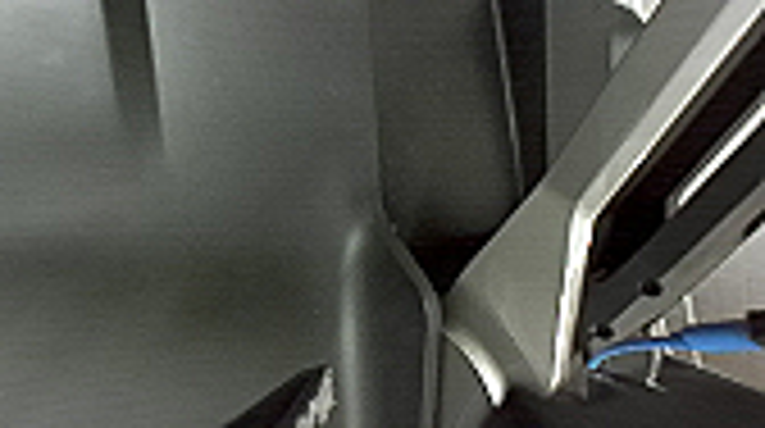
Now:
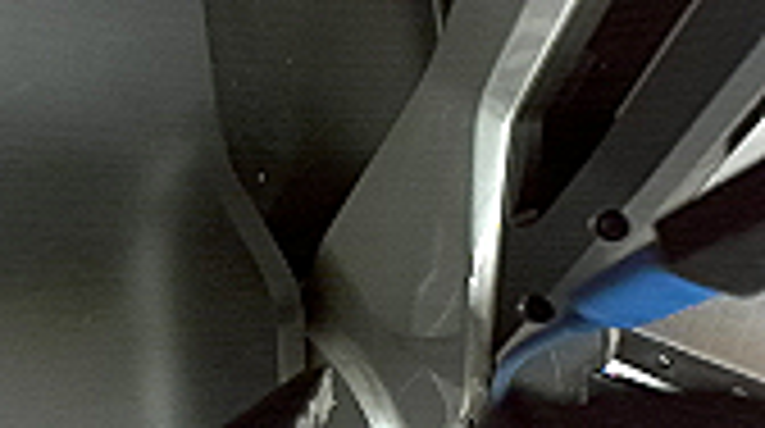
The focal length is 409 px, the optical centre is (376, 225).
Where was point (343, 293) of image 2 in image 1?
[470, 314]
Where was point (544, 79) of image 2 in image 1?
[617, 197]
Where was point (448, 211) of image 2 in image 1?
[549, 269]
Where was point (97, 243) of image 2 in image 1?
[323, 270]
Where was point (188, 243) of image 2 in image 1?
[372, 274]
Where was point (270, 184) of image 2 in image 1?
[404, 232]
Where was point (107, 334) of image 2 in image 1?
[320, 327]
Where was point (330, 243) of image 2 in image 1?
[462, 281]
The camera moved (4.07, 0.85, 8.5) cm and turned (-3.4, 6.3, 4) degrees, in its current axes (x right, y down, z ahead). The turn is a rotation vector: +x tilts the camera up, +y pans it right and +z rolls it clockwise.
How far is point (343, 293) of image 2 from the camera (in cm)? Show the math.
In image 1: (470, 314)
Lens distortion: small
Corrected for the turn = (470, 314) rotated by (3.4, -6.3, -4) degrees = (428, 282)
Shift in x = 428 - 343 = 85 px
Pixels from centre = 428 - 376 = 52 px
Depth = (focal length * move right - pixels from centre * move ahead) / shift = (409 * 4.07 - 52 * 8.5) / 85 = (1664.63 - 442) / 85 = 1222.63 / 85 = 14.4 cm
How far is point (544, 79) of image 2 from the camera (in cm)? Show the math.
In image 1: (617, 197)
Lens distortion: small
Corrected for the turn = (617, 197) rotated by (3.4, -6.3, -4) degrees = (558, 160)
Shift in y = 160 - 79 = 81 px
Pixels from centre = 160 - 225 = -65 px
Depth = (focal length * move down - pixels from centre * move ahead) / shift = (409 * 0.85 - (-65) * 8.5) / 81 = (347.65 - (-552.5)) / 81 = 900.15 / 81 = 11.1 cm
